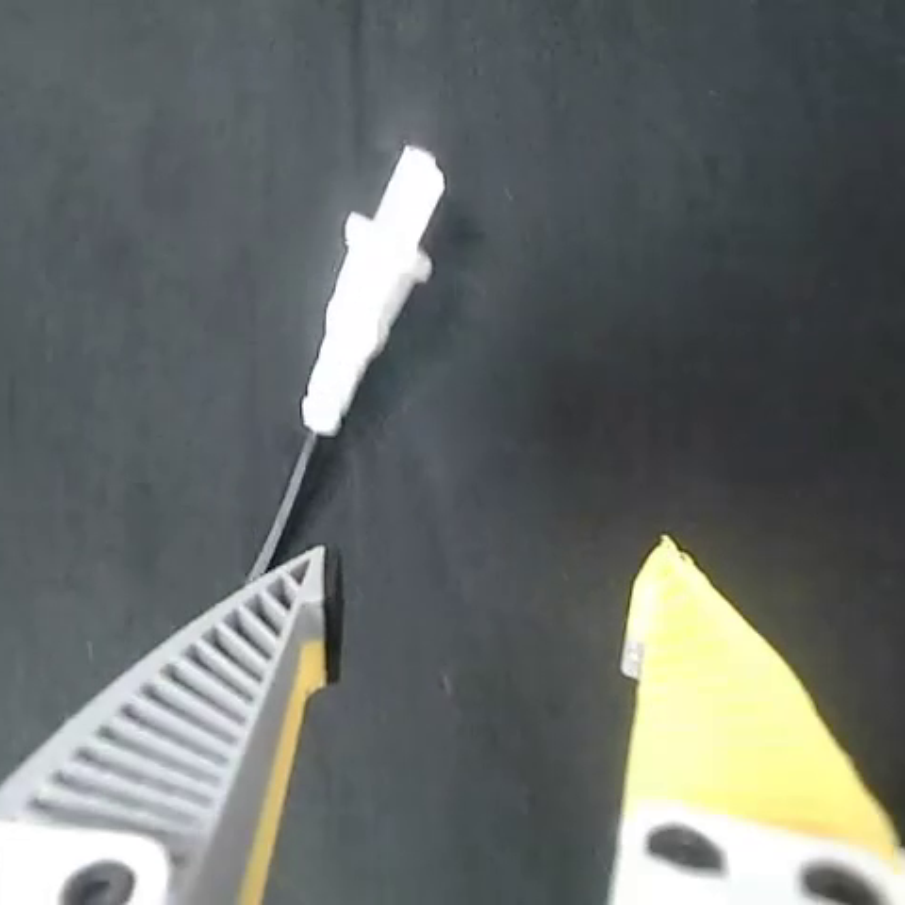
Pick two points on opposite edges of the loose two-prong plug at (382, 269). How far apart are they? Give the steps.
True size ~ 5.2 cm
Endpoints: (349, 406), (412, 146)
Size in pixels = sqrt((412 - 349)**2 + (406 - 146)**2) = 268 px
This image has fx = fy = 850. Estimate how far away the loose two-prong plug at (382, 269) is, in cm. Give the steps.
Distance = focal length * true size / size in pixels = 850 * 5.2 / 268 = 16.5 cm
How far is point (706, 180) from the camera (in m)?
0.161
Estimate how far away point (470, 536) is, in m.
0.172
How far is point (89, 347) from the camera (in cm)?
17.8
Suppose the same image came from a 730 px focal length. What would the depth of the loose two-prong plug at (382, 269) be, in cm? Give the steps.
Distance = focal length * true size / size in pixels = 730 * 5.2 / 268 = 14.2 cm
